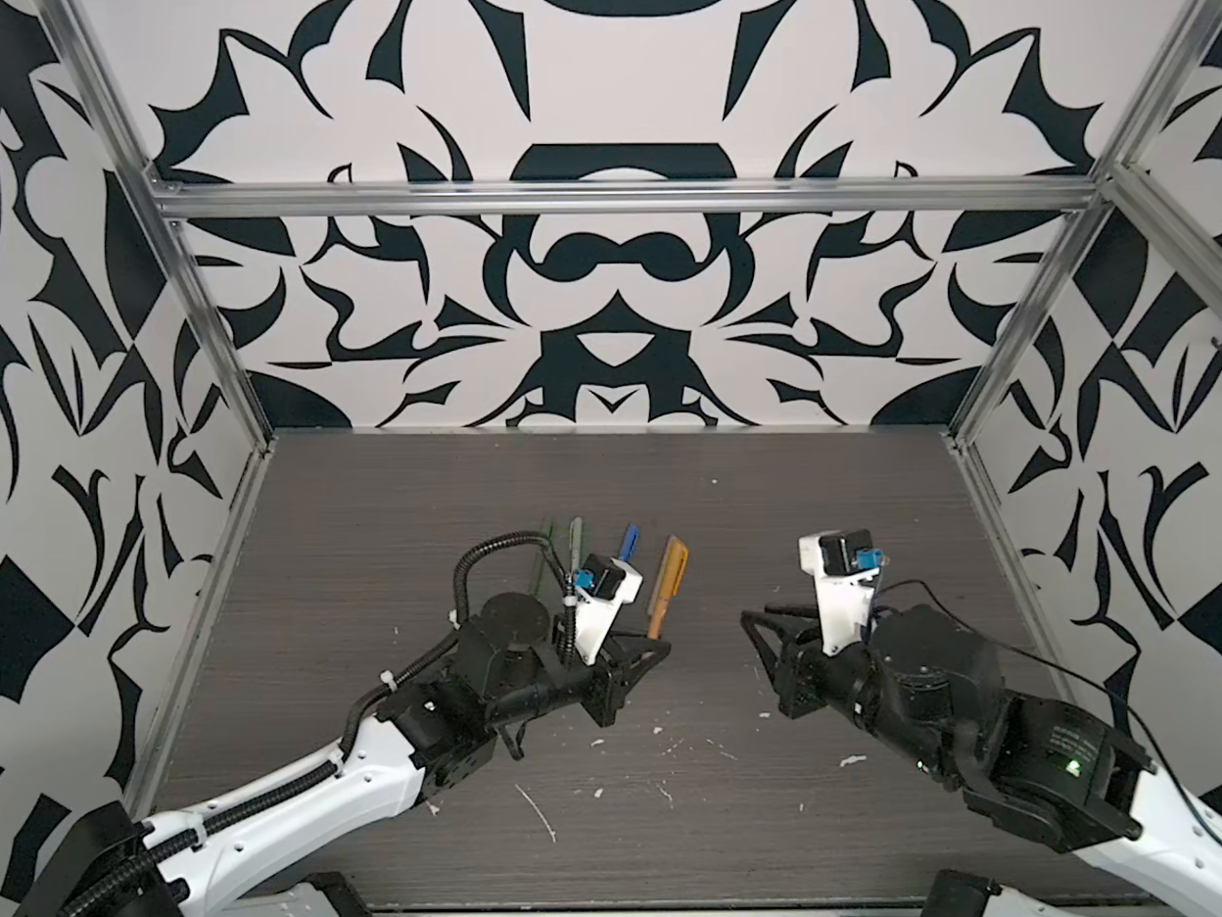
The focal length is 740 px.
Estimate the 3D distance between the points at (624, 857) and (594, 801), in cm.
7.0
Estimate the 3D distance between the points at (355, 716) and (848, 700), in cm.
36.7
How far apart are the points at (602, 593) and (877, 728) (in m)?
0.238
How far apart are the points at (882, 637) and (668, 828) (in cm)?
46.8
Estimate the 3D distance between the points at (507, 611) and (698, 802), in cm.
41.3
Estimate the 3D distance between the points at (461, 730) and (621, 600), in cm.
17.5
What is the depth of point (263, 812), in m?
0.467
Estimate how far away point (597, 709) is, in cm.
66.8
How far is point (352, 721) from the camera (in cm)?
55.3
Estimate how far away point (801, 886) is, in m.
0.801
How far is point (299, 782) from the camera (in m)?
0.489
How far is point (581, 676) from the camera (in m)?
0.660
